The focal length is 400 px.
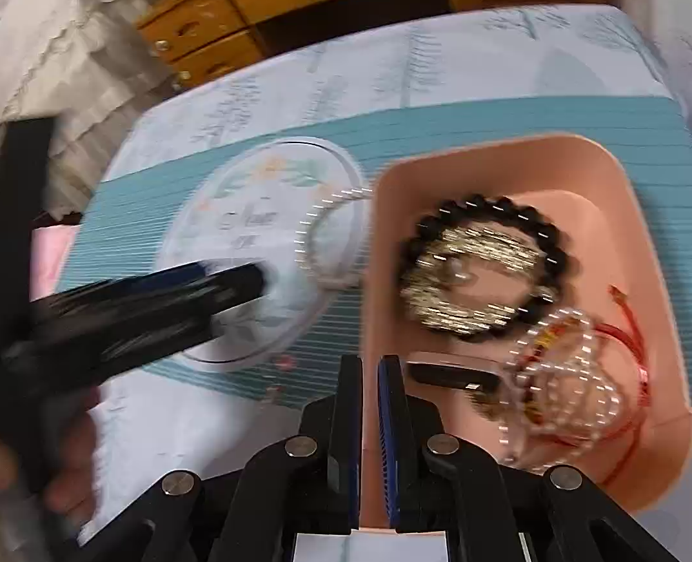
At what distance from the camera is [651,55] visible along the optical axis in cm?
22.4

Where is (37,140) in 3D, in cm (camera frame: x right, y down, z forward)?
(-11.4, -5.0, 10.5)

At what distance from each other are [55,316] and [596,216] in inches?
10.47

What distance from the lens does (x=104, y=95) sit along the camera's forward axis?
1.003 metres

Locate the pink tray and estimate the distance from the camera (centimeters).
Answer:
[661, 293], 12.1 centimeters

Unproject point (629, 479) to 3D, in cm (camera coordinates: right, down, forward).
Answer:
(12.4, 9.0, 12.5)

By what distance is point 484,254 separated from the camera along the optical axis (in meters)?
0.206

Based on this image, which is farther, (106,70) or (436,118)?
(106,70)

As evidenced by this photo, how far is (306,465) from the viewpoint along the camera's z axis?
7.3 cm

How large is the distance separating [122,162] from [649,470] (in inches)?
25.46

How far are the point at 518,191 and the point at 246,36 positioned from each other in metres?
0.958

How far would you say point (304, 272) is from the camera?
0.260 meters

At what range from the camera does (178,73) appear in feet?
3.358

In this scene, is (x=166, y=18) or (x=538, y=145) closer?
(x=538, y=145)

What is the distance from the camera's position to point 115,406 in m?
0.283

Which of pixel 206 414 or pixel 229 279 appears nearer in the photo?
pixel 229 279

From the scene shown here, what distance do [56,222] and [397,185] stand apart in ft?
8.660

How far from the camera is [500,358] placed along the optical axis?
18.3cm
